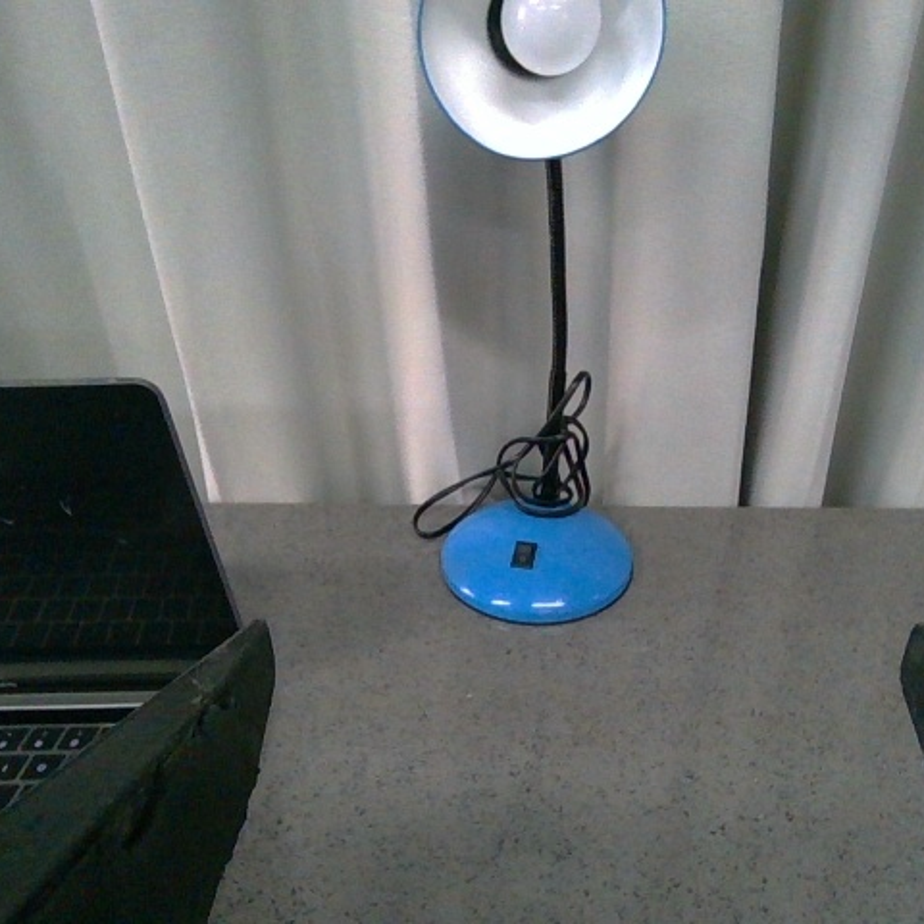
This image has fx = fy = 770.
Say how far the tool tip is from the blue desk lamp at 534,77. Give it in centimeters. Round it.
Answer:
Approx. 35 cm.
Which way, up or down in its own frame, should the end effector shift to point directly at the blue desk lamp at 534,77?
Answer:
Up.
